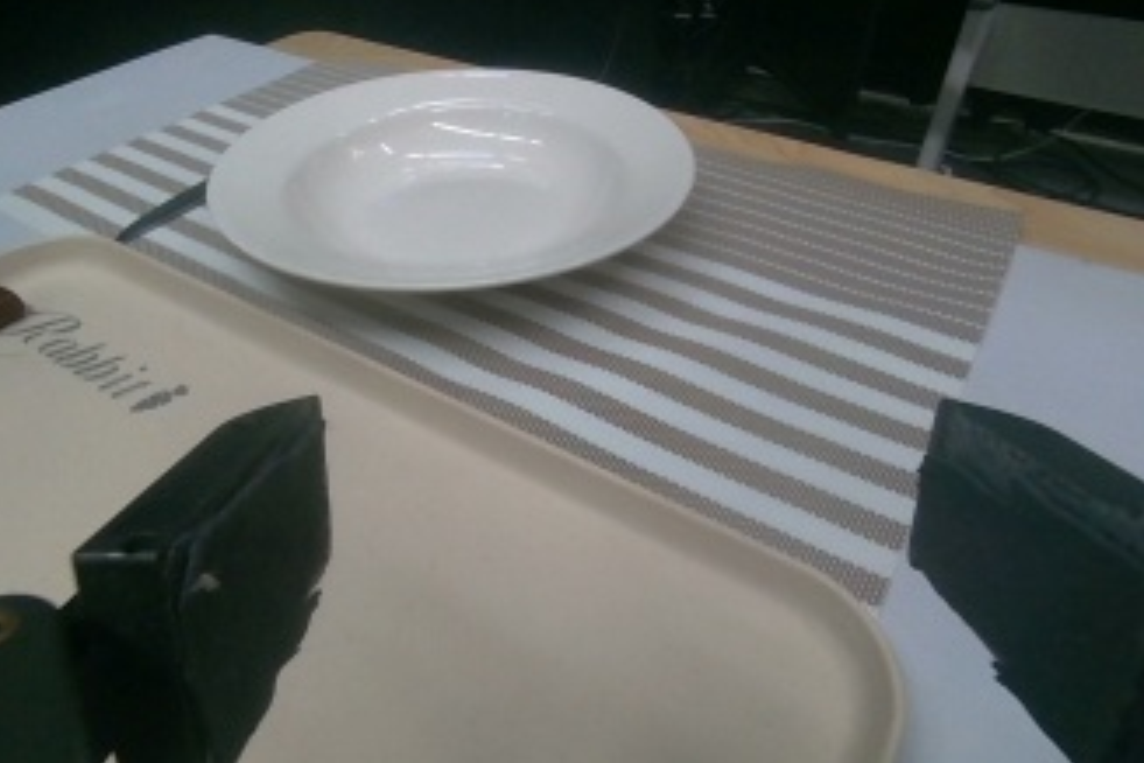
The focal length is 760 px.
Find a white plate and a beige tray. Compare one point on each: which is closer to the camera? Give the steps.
White plate: pixel (460, 180), depth: about 38.3 cm
Beige tray: pixel (578, 659), depth: about 19.8 cm
Compare the depths: 19.8 < 38.3
Answer: beige tray
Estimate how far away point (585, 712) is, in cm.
18.7
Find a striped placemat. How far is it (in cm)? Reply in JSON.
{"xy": [739, 362], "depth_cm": 28.6}
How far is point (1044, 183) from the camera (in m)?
1.635
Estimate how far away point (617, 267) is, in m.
0.335
